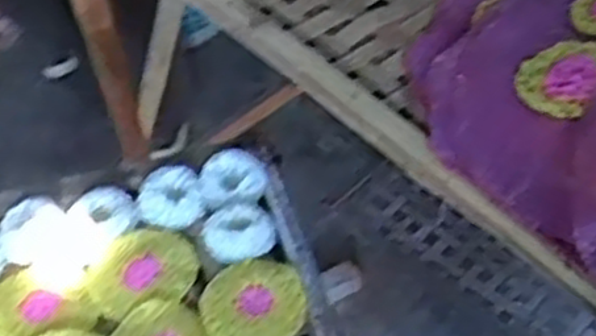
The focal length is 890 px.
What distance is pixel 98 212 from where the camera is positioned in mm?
699

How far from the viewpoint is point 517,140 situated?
0.617 metres

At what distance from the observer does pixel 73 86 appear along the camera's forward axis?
2226mm

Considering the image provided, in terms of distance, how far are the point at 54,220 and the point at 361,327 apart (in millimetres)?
1038

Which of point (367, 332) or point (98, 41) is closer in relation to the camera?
point (98, 41)

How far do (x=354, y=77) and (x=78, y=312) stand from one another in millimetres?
273

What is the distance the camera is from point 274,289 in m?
0.659

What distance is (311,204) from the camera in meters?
1.713

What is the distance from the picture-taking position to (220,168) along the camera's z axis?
2.362ft

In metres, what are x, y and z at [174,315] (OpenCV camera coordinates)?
(-0.088, 0.105, 0.648)

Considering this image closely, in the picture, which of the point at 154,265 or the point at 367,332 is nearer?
the point at 154,265

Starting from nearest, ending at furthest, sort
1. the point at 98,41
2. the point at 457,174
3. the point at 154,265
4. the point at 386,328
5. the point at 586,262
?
1. the point at 586,262
2. the point at 457,174
3. the point at 154,265
4. the point at 98,41
5. the point at 386,328

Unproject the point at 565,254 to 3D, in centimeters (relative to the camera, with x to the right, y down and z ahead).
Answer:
(17.4, 5.7, 56.9)

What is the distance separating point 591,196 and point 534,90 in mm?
104

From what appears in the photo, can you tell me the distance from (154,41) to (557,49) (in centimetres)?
66.0

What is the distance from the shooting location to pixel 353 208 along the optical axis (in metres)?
1.536

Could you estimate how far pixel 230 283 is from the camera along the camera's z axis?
0.660 meters

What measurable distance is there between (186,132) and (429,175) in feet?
4.443

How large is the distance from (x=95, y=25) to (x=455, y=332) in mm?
843

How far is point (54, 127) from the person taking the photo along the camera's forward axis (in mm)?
2262

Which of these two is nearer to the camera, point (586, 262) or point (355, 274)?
point (586, 262)

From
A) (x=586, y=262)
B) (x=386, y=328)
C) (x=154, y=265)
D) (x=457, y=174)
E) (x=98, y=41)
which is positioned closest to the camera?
(x=586, y=262)

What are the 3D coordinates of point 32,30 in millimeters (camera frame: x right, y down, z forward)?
(-604, -312, 2120)
